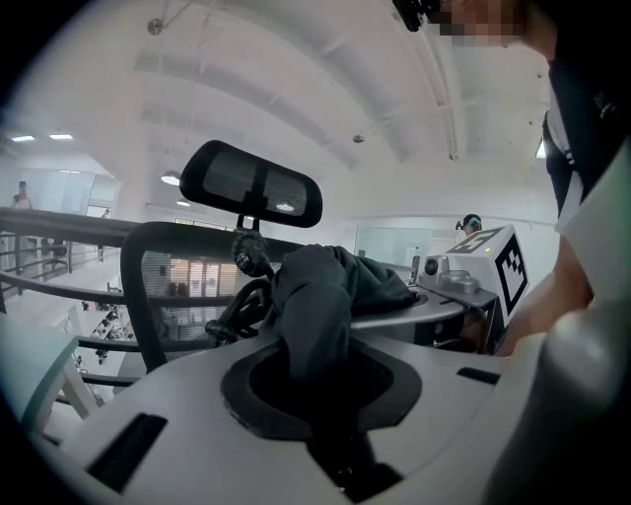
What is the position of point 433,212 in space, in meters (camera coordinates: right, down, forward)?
(2.507, -0.872, 2.660)

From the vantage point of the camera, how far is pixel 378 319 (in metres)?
0.11

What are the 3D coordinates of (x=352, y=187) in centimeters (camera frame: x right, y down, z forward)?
(104.2, -189.3, 404.7)

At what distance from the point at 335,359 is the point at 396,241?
196.89 inches

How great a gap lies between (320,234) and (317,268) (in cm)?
493.3

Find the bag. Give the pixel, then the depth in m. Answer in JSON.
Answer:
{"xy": [320, 295], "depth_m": 0.085}

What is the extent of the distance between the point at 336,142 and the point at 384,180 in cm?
151.0

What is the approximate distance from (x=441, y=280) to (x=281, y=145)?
4370 millimetres

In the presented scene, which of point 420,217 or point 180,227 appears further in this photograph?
point 420,217

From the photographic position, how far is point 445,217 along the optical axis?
2.53 metres

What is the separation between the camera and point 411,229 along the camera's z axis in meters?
4.02

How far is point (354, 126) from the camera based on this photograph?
2488 millimetres

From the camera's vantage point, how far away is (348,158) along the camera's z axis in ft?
11.63

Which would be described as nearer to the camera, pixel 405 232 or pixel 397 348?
pixel 397 348

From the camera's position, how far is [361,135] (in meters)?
1.95

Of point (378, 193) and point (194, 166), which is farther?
point (378, 193)

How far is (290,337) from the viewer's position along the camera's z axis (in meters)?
0.08

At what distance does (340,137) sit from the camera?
2894mm
